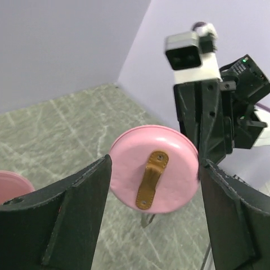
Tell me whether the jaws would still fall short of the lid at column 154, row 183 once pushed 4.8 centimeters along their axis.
no
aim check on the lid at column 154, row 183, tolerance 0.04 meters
no
